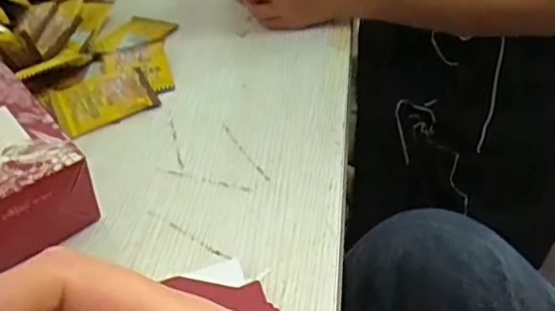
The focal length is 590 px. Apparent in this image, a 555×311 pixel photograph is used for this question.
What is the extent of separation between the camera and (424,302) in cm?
37.8

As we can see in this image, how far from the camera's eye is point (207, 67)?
60.7 centimetres

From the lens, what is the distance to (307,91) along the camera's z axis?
553mm

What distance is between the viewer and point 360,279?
412mm

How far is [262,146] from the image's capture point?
48.5 centimetres

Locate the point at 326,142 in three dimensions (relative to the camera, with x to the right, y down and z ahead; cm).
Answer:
(4.0, -1.0, 47.8)

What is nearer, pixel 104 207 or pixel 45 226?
pixel 45 226

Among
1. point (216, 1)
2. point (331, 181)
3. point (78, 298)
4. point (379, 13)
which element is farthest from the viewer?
point (216, 1)

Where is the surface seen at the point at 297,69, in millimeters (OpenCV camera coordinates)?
(20, -84, 584)

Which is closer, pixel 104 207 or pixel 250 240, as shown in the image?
pixel 250 240

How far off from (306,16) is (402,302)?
1.192 ft

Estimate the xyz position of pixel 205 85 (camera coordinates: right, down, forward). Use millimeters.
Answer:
(-71, -68, 581)

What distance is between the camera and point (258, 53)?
616 mm

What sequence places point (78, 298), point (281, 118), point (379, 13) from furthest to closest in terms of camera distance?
1. point (379, 13)
2. point (281, 118)
3. point (78, 298)

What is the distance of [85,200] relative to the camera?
41.7 cm

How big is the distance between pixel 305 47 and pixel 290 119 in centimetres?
13.5

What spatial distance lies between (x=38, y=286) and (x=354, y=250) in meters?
0.32

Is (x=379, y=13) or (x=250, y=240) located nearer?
(x=250, y=240)

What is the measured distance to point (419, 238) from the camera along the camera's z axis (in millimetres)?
403

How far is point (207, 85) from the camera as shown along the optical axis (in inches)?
22.84

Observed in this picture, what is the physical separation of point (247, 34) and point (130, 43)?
5.18 inches

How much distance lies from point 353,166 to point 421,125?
105 millimetres
